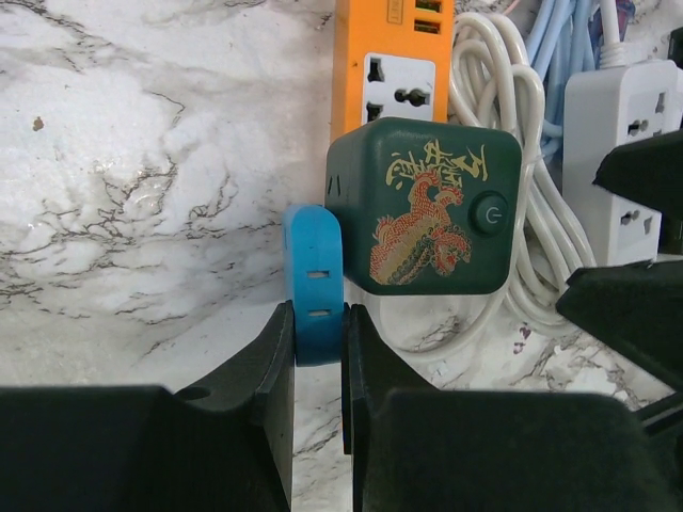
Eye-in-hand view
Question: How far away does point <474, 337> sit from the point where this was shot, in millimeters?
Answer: Around 255 mm.

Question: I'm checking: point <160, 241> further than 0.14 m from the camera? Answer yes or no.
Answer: Yes.

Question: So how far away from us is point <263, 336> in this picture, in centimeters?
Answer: Around 10.9 cm.

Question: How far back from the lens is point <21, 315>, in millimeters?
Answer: Around 174 mm.

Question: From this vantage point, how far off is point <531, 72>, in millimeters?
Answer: Around 206 mm.

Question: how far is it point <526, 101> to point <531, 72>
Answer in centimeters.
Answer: Around 1.4 cm.

